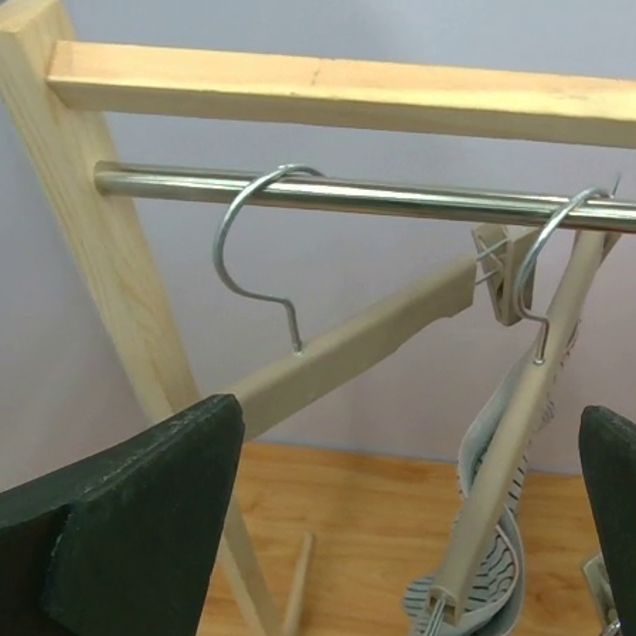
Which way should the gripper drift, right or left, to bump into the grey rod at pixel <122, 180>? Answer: left
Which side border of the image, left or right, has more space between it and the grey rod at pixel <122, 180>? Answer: right
